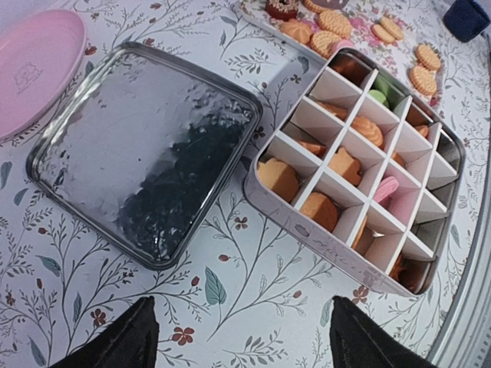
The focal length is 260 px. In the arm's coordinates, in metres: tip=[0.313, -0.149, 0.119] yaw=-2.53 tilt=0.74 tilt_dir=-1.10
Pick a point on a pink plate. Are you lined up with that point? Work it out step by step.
Pink plate: pixel (41, 50)
Where the gripper would land if it went straight down: (226, 282)
Gap right in the picture ≈ -0.251 m
Gap up in the picture ≈ 0.253 m
Picture right, in the arm's axes = (cos(yaw), sin(yaw)) = (cos(-2.53), sin(-2.53)) = (-0.819, -0.574)
Picture up, in the arm's axes = (-sin(yaw), cos(yaw)) = (0.574, -0.819)
Move = gap right * picture right + gap up * picture up = -0.251 * (-0.819, -0.574) + 0.253 * (0.574, -0.819) = (0.351, -0.063) m
Goal = tip + move = (0.313, -0.149) + (0.351, -0.063) = (0.664, -0.212) m
Distance to move = sqrt(0.351^2 + (-0.063)^2) = 0.357 m
Lined up (within 0.02 m)? 0.357 >= 0.02, so no
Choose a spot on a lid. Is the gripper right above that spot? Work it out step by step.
Lid: pixel (140, 152)
Where the gripper would land if it went straight down: (226, 282)
Gap right in the picture ≈ -0.080 m
Gap up in the picture ≈ 0.110 m
Picture right, in the arm's axes = (cos(yaw), sin(yaw)) = (cos(-2.53), sin(-2.53)) = (-0.819, -0.574)
Picture up, in the arm's axes = (-sin(yaw), cos(yaw)) = (0.574, -0.819)
Move = gap right * picture right + gap up * picture up = -0.080 * (-0.819, -0.574) + 0.110 * (0.574, -0.819) = (0.129, -0.044) m
Goal = tip + move = (0.313, -0.149) + (0.129, -0.044) = (0.442, -0.193) m
Distance to move = sqrt(0.129^2 + (-0.044)^2) = 0.136 m
Lined up (within 0.02 m)? 0.136 >= 0.02, so no
